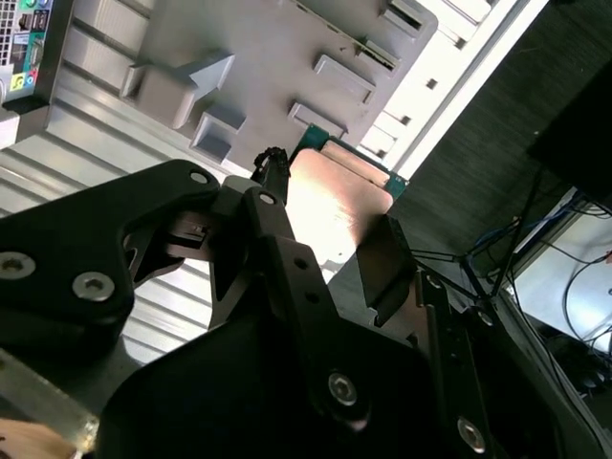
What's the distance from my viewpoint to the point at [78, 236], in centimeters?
~7.3 cm
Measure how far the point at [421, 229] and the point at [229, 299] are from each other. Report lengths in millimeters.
~1364 mm
